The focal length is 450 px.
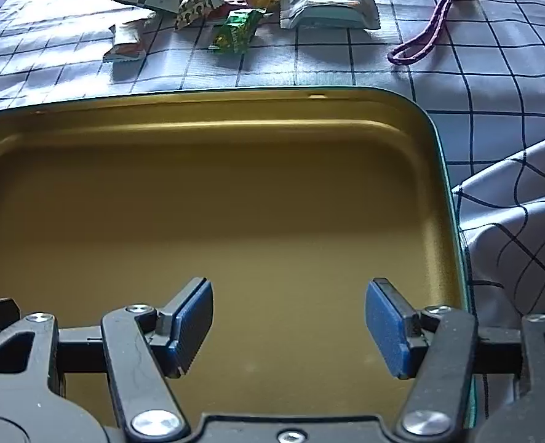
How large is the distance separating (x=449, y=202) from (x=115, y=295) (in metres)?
0.17

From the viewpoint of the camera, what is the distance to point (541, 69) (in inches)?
11.54

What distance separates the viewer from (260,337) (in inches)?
7.99

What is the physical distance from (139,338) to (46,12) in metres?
0.48

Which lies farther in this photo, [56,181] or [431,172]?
[56,181]

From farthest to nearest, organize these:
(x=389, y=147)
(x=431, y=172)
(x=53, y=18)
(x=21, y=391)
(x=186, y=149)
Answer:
(x=53, y=18), (x=186, y=149), (x=389, y=147), (x=431, y=172), (x=21, y=391)

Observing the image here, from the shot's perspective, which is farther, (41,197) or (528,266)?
(41,197)

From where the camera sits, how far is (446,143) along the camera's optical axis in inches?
11.09

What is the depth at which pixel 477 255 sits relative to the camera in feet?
0.72

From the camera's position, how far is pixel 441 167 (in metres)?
0.20

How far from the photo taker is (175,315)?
0.10m

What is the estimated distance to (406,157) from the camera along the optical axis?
0.801 feet

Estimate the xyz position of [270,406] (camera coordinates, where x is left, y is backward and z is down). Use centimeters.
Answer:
(0.2, -18.4, 7.8)

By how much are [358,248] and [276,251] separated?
41 millimetres

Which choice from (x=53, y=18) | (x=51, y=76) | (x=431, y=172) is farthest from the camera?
(x=53, y=18)

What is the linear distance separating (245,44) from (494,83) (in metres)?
0.19

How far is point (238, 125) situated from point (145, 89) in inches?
3.94

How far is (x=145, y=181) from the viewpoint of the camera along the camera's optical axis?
26.5cm

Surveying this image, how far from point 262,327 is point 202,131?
12.7 cm

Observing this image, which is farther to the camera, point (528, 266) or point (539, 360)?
point (528, 266)

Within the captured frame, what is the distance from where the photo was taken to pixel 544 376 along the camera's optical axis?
0.06 metres

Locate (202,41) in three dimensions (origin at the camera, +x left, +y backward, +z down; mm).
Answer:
(58, -349, -145)

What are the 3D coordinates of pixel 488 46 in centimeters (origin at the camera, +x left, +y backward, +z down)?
(-17.0, -31.5, -13.6)
